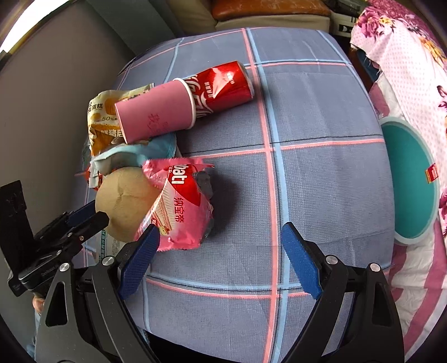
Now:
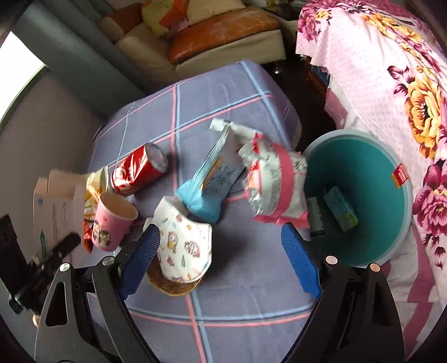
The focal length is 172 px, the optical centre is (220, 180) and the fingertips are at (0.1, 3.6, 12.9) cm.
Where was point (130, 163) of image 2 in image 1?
[209, 77]
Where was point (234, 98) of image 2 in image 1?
[320, 56]
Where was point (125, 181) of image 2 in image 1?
[199, 97]
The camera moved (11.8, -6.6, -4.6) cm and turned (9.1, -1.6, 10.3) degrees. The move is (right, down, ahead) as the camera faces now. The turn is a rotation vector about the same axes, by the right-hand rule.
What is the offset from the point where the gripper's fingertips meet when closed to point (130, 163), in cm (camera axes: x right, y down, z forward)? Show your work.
In image 1: (209, 77)
Lens distortion: too large to triangulate
Estimated depth ~ 25.1 cm
Right of the camera ~ -14.6 cm
Down from the camera ~ -2.7 cm
From the fingertips = (right, down, depth) - fingertips = (-14.6, -2.7, 25.1) - (0.1, 3.6, 12.9) = (-14.7, -6.3, 12.2) cm
Between the fingers? no
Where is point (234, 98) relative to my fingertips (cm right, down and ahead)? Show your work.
In image 1: (320, 56)
Lens distortion: too large to triangulate
Estimated depth ~ 27.8 cm
Right of the camera ~ 2.4 cm
Down from the camera ~ -14.4 cm
From the fingertips = (right, down, depth) - fingertips = (2.4, -14.4, 27.8) - (0.1, 3.6, 12.9) = (2.3, -18.0, 14.9) cm
Between the fingers? no
